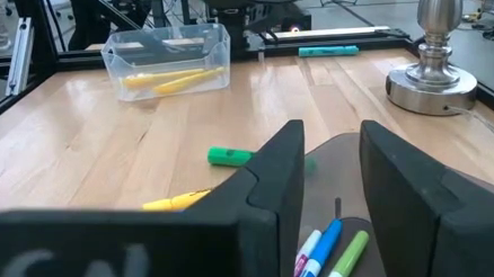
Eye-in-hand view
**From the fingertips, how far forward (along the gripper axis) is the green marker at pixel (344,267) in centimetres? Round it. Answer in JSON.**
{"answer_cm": 11}

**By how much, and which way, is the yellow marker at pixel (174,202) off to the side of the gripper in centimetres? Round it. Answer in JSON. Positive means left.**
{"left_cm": 12}

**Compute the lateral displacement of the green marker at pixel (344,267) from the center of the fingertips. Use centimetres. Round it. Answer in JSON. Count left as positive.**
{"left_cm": -3}

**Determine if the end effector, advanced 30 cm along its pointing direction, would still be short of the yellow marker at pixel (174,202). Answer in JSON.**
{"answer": false}

